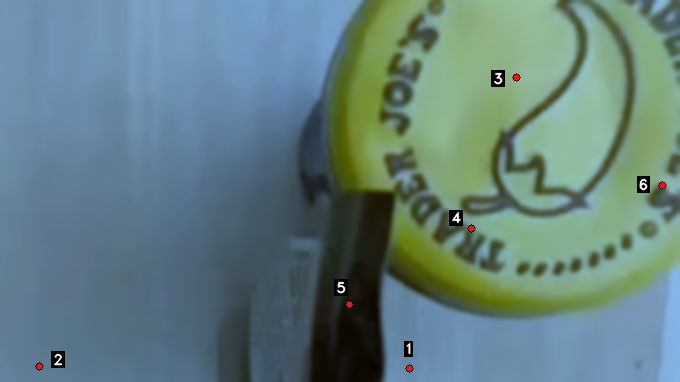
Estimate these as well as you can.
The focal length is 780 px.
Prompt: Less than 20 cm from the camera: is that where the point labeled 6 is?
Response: Yes

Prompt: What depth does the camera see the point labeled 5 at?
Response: About 7.7 cm

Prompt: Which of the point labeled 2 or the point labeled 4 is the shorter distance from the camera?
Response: The point labeled 4

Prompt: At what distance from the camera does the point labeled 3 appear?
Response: About 9.5 cm

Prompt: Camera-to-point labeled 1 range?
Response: About 20.1 cm

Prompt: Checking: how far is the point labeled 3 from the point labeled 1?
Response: About 12.1 cm

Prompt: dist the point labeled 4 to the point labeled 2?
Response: About 14.2 cm

